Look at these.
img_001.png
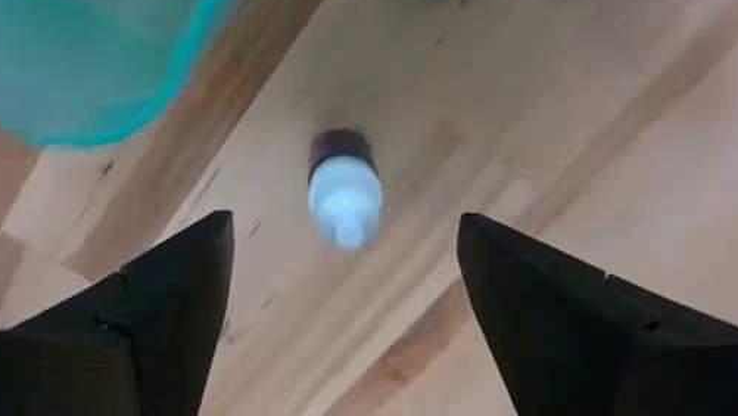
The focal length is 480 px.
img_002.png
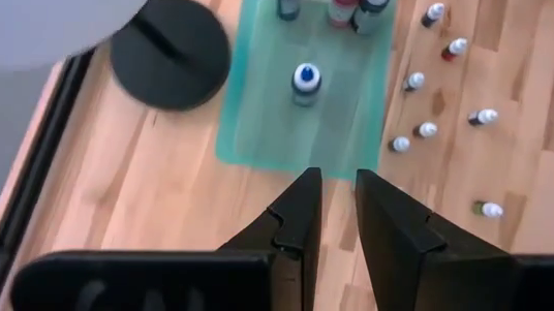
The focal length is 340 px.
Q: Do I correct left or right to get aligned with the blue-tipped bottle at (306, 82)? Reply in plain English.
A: The blue-tipped bottle at (306, 82) is positioned to the gripper's left.
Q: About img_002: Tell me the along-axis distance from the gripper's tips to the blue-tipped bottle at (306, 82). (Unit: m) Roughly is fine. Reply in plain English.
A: The remaining forward travel before the fingers are even with the blue-tipped bottle at (306, 82) is 0.26m.
